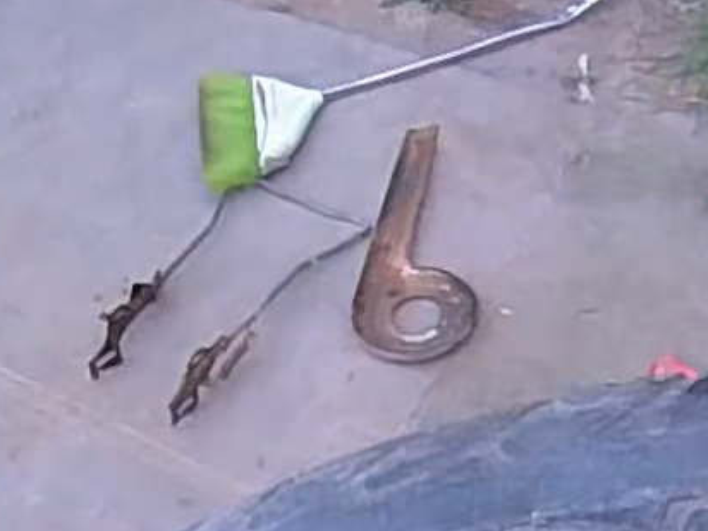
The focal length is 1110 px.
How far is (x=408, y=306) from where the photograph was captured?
4.808 ft

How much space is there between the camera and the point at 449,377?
1399 millimetres

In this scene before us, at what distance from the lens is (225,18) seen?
1.959 m

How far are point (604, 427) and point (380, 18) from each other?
1.826 meters

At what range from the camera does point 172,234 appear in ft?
5.413

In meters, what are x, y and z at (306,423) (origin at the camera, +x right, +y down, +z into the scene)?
(-0.060, 0.202, 1.428)

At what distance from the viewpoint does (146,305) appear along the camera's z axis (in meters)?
1.490

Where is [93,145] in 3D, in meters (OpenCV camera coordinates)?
(-0.422, -0.196, 1.822)

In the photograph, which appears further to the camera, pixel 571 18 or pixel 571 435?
pixel 571 18

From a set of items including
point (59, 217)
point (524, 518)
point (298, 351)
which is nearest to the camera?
point (524, 518)

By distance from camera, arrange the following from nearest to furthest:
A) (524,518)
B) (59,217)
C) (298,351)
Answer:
(524,518)
(298,351)
(59,217)

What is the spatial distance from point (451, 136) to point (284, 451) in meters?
0.576

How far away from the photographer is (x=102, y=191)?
172.6 cm

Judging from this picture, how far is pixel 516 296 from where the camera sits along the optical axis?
4.856ft

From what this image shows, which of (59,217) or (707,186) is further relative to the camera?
(59,217)

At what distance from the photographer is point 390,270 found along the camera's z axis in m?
1.499

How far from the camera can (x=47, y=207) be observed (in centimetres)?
173.0

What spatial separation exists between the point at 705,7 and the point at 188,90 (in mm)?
873

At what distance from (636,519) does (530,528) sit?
1.7 centimetres

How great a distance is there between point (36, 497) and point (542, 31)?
1078 millimetres

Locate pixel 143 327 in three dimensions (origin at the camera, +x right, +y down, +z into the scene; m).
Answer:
(-0.288, 0.085, 1.538)

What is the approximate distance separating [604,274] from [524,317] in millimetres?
141

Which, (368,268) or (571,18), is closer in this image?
(368,268)
